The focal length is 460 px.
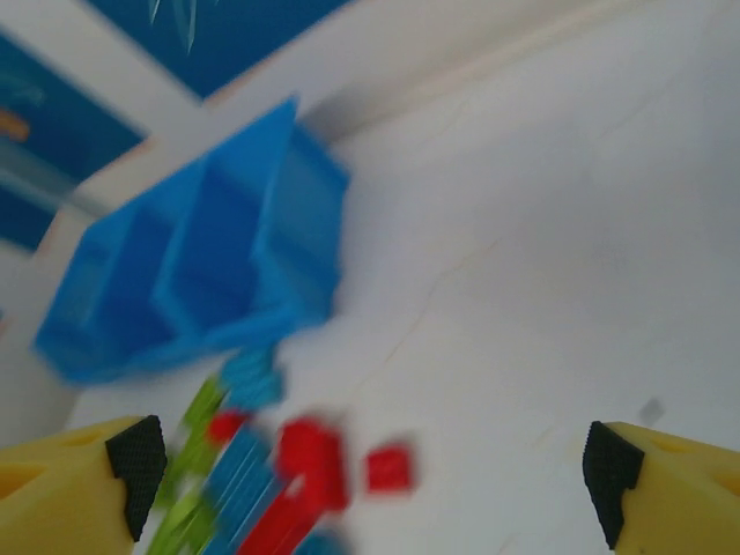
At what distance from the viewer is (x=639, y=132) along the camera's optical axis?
34.7 cm

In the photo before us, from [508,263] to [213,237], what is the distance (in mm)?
336

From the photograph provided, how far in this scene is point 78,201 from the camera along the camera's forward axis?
2.721 feet

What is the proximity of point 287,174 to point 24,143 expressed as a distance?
1.830ft

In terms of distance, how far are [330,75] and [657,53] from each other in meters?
0.348

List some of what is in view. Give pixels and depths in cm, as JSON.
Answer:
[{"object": "blurred red legos", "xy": [311, 460], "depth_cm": 35.8}]

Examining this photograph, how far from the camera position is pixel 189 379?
55.3 cm

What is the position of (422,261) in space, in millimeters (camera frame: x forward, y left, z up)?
(418, -50, 14)

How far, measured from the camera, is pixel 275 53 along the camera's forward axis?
1.775ft

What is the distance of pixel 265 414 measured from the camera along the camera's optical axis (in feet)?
1.471

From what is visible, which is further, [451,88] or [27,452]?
[451,88]

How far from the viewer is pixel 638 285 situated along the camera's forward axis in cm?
29.8

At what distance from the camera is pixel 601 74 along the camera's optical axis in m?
0.393

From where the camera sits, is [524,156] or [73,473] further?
[524,156]

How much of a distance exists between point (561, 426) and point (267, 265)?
257 millimetres

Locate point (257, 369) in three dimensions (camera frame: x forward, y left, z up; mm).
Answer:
(459, 112, -93)

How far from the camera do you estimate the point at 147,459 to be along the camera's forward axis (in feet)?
0.290

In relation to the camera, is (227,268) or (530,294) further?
(227,268)
